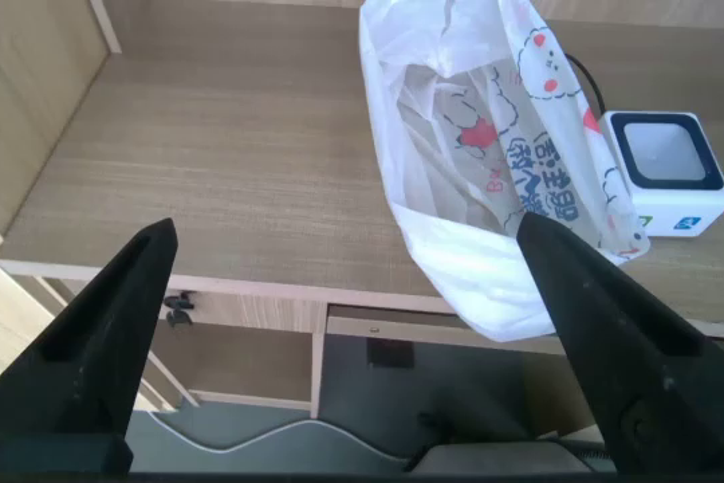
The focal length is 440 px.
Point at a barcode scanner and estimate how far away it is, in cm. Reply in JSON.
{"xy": [667, 160], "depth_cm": 40.7}
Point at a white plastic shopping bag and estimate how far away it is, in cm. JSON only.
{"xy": [480, 160], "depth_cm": 47.1}
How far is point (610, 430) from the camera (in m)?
0.089
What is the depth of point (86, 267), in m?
0.404
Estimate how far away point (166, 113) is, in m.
0.517
